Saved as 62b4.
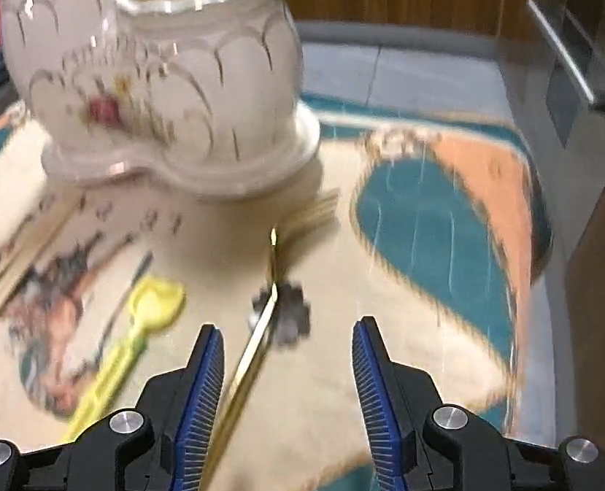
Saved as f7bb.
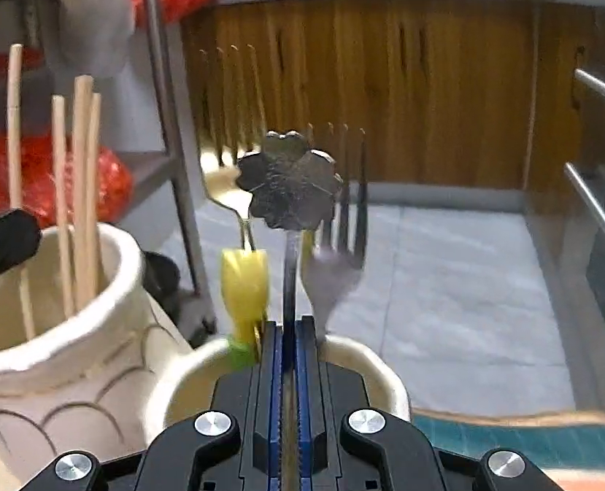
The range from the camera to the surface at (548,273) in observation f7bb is 1.111 metres.
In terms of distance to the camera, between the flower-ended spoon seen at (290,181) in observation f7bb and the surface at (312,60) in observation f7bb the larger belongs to the surface at (312,60) in observation f7bb.
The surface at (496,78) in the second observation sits 1.264 metres from the camera.
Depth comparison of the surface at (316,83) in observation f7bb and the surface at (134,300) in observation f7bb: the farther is the surface at (316,83) in observation f7bb.
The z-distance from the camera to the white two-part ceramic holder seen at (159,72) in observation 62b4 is 0.179 metres.
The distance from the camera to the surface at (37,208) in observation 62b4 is 0.258 metres.
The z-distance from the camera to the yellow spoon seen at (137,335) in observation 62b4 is 0.187 metres.
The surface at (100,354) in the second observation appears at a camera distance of 0.118 metres.
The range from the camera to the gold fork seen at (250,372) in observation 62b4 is 0.178 metres.
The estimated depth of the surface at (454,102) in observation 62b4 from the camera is 1.263 metres.
